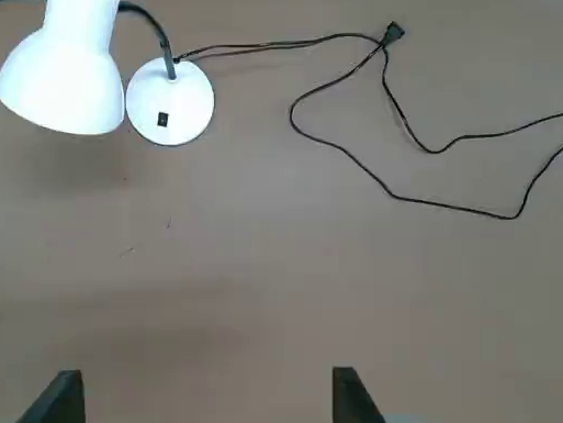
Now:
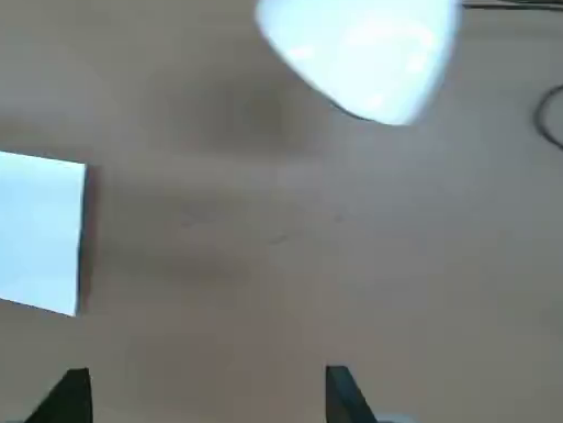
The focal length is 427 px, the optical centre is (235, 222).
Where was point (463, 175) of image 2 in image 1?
[251, 172]
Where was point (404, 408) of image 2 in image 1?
[255, 365]
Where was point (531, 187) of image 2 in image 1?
[301, 171]
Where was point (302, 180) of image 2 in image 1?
[134, 201]
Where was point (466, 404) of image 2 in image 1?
[301, 349]
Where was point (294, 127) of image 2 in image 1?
[119, 162]
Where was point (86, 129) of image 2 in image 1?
out of view
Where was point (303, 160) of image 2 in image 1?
[131, 186]
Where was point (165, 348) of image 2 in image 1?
[51, 366]
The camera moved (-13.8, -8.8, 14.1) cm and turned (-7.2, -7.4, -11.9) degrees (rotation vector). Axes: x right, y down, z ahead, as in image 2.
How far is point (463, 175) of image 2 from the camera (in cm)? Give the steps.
Same point in image 1: (251, 172)
Lens distortion: small
Without the rotation = (251, 172) rotated by (7.2, 7.4, 11.9) degrees = (324, 126)
Shift in x = 324 - 463 = -139 px
Pixels from centre = 324 - 235 = 89 px
Depth = (focal length * move right - pixels from centre * move ahead) / shift = (427 * (-13.8) - 89 * 14.1) / (-139) = (-5892.6 - 1254.9) / (-139) = -7147.5 / (-139) = 51.4 cm
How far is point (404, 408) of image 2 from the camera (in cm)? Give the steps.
Same point in image 1: (255, 365)
Lens distortion: small
Without the rotation = (255, 365) rotated by (7.2, 7.4, 11.9) degrees = (285, 315)
Shift in x = 285 - 404 = -119 px
Pixels from centre = 285 - 235 = 50 px
Depth = (focal length * move right - pixels from centre * move ahead) / shift = (427 * (-13.8) - 50 * 14.1) / (-119) = (-5892.6 - 705) / (-119) = -6597.6 / (-119) = 55.4 cm
